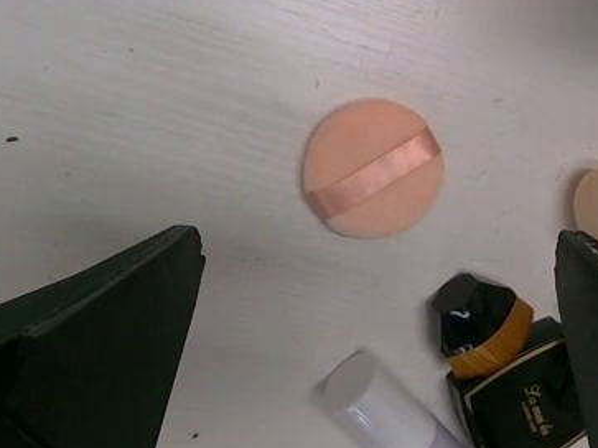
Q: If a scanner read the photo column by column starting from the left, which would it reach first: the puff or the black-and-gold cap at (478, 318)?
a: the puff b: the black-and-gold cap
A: a: the puff
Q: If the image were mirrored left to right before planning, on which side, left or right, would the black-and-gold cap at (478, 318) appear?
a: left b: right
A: a: left
